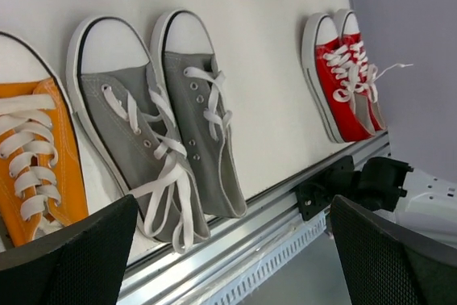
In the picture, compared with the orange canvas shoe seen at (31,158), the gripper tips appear lower.
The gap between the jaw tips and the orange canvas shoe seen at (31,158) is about 187 millimetres.
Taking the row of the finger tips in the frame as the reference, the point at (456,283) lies below it.
